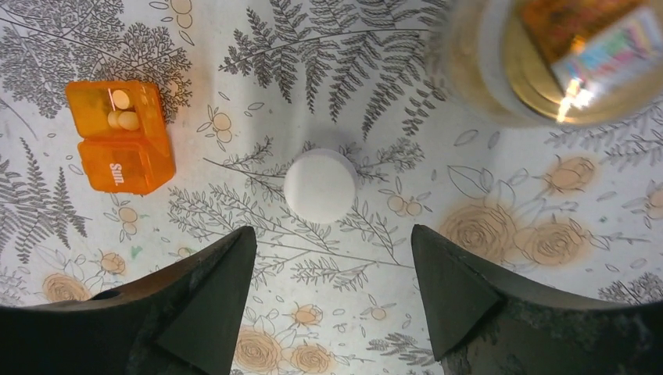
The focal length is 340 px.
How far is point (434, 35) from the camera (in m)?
0.155
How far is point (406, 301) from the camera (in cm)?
20.9
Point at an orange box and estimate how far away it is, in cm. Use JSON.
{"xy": [127, 162], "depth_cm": 17.5}
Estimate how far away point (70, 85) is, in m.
0.167
